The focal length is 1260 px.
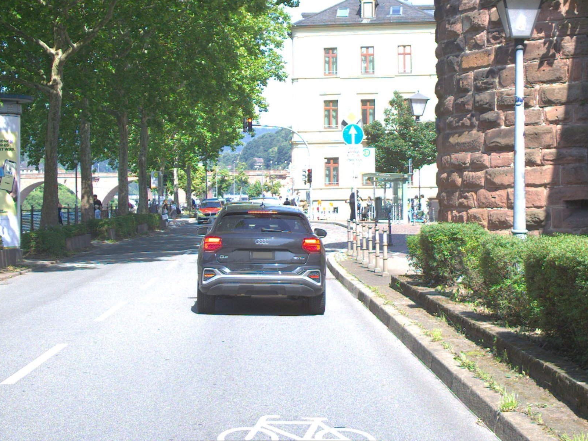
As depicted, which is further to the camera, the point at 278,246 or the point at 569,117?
the point at 569,117

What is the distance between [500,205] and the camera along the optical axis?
27.1 m

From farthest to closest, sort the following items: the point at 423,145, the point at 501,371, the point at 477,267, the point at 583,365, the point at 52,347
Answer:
the point at 423,145 > the point at 477,267 > the point at 52,347 > the point at 501,371 > the point at 583,365

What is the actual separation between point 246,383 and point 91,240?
102 ft

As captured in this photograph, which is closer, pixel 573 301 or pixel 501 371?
pixel 573 301

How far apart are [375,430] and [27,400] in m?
2.87

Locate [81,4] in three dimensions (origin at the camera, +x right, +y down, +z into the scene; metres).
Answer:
(-7.03, -7.09, 41.55)

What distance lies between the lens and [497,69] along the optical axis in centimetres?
2713

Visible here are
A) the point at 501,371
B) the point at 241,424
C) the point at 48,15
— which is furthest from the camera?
the point at 48,15

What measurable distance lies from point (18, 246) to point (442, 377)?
74.5 ft

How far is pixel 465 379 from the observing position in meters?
10.3

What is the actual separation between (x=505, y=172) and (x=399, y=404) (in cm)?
1767

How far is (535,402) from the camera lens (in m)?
8.88

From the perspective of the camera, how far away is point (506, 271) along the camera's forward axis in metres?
12.1

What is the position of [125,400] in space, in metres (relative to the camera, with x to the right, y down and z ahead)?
(-1.31, 1.39, 9.81)

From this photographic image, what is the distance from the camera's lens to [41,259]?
33.3m

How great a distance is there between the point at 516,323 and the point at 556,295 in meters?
2.30

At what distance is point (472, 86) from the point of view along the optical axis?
90.5ft

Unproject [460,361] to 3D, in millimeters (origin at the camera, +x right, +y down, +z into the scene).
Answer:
(1494, 1256, 11326)

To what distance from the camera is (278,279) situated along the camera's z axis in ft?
54.2

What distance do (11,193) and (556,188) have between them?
1407cm

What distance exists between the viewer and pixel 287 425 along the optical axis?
8.88 meters

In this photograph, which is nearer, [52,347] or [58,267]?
[52,347]
